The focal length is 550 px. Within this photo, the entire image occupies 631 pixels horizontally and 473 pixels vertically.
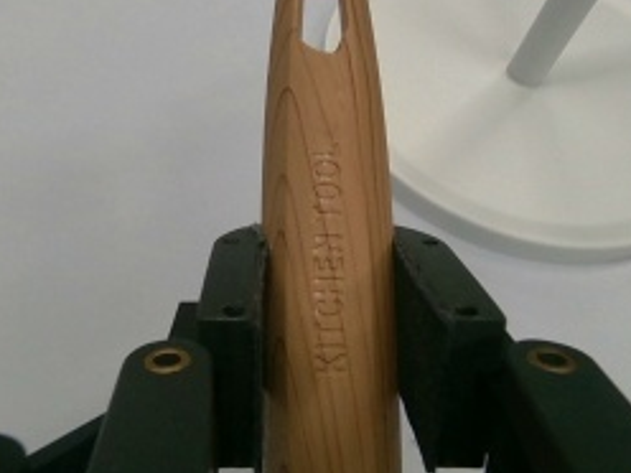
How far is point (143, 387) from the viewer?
0.212 feet

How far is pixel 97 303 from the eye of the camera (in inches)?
8.18

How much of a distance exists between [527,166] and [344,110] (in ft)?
0.620

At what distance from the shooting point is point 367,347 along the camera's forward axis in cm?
8.9

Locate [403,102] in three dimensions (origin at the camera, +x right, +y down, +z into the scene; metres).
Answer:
(0.042, -0.065, 0.276)

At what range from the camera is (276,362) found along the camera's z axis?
0.295 feet

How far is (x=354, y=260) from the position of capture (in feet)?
0.308

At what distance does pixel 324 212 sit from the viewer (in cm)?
9.5

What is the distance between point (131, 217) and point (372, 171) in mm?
156

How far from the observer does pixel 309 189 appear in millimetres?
97

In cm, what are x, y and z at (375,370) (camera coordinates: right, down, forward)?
(0.9, 2.1, 8.9)

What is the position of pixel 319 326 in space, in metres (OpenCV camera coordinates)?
(0.000, 0.015, 0.089)

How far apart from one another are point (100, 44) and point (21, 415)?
19.1 cm

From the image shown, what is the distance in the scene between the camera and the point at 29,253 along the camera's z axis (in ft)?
0.703

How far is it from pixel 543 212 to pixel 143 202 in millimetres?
176

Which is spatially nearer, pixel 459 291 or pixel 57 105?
pixel 459 291

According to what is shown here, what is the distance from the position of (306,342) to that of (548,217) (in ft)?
0.640

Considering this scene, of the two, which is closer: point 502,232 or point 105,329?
point 105,329

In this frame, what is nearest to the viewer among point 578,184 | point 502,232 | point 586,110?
point 502,232

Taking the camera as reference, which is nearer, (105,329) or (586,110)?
(105,329)

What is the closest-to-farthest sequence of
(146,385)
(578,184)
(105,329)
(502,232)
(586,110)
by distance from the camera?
(146,385)
(105,329)
(502,232)
(578,184)
(586,110)

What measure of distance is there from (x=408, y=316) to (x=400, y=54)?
234mm

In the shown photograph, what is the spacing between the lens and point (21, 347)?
0.637 ft
